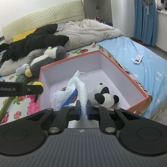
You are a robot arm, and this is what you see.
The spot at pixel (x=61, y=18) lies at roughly 1598 millimetres from the camera.
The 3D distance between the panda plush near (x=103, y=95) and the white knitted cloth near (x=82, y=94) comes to 183 millimetres.
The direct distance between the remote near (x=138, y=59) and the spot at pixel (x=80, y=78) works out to 403 millimetres.
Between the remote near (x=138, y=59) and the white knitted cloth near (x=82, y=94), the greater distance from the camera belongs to the remote.
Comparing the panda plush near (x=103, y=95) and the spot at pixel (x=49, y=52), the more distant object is the spot at pixel (x=49, y=52).
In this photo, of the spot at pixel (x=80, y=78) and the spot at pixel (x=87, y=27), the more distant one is the spot at pixel (x=87, y=27).
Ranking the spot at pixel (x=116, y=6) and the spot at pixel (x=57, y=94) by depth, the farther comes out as the spot at pixel (x=116, y=6).
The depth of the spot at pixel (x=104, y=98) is 305 millimetres.
